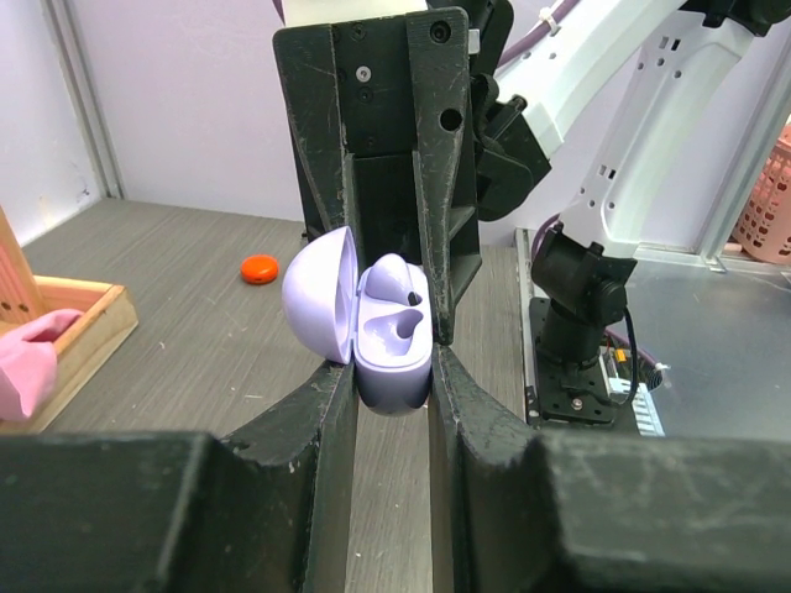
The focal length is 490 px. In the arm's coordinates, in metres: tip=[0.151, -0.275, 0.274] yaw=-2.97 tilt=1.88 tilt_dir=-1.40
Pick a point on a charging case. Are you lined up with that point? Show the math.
Charging case: pixel (339, 321)
Spot straight below the gripper: (388, 353)
Gap right in the picture ≈ -0.012 m
Gap up in the picture ≈ -0.019 m (measured parallel to the ground, though from here the point appears above the landing spot)
Picture right, in the arm's axes = (cos(yaw), sin(yaw)) = (cos(-2.97), sin(-2.97)) = (-0.985, -0.171)
Picture up, in the arm's axes = (-sin(yaw), cos(yaw)) = (0.171, -0.985)
Move = gap right × picture right + gap up × picture up = -0.012 × (-0.985, -0.171) + (-0.019) × (0.171, -0.985) = (0.009, 0.021) m
New position = tip + move = (0.151, -0.275) + (0.009, 0.021) = (0.160, -0.254) m
Length of the move = √(0.009² + 0.021²) = 0.023 m
Lined up (within 0.02 m)? 0.023 ≥ 0.02, so no
